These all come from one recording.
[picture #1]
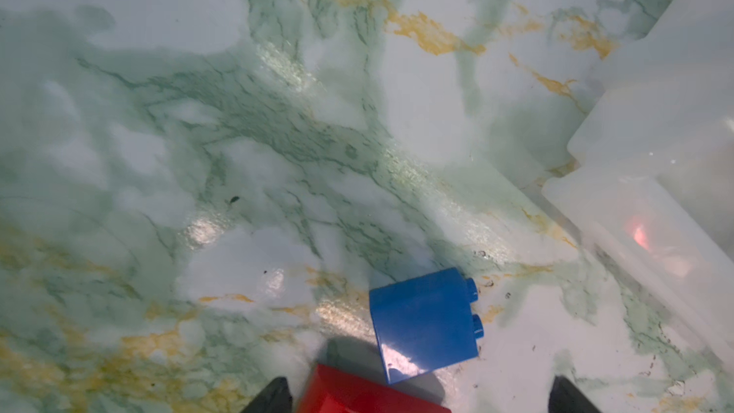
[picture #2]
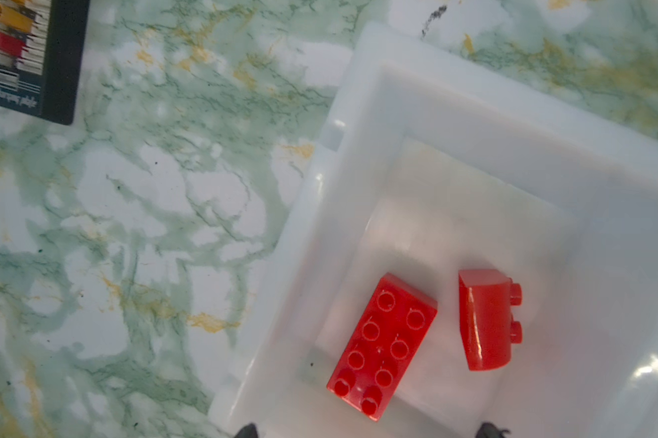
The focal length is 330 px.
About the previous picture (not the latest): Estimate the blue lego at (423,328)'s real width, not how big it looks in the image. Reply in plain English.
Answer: 39mm or so.
